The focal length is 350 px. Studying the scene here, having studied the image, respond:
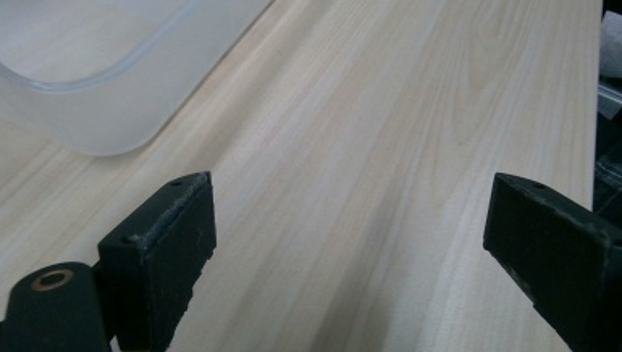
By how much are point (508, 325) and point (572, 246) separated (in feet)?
0.270

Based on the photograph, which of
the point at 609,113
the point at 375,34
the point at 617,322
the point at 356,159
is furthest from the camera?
the point at 609,113

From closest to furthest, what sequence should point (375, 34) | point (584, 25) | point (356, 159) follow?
point (356, 159) → point (375, 34) → point (584, 25)

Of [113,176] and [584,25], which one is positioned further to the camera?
[584,25]

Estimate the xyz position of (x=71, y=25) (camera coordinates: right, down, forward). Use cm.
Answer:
(-12.3, -7.8, 17.9)

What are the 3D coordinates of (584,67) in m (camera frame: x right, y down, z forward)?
(0.174, -0.069, 0.216)

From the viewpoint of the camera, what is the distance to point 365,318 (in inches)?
5.04

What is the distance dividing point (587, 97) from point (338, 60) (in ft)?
0.493

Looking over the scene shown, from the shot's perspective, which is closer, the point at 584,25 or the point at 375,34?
the point at 375,34

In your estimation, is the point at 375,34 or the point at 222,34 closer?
the point at 222,34

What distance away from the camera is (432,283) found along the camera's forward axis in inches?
5.40

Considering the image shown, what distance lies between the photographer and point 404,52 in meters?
0.202

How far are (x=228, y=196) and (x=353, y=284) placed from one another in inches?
2.41

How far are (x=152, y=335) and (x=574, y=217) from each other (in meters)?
0.085

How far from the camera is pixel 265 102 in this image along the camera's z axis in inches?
6.76

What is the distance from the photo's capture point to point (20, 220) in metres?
0.131

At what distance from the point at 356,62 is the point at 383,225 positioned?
96 millimetres

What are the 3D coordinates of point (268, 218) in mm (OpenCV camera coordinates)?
(-17, 17, 143)

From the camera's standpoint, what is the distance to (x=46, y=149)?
146 mm

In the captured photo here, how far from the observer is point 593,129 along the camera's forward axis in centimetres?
18.9

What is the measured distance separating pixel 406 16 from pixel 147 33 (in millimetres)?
153

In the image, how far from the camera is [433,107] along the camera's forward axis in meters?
0.183

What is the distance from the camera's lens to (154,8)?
0.193 meters
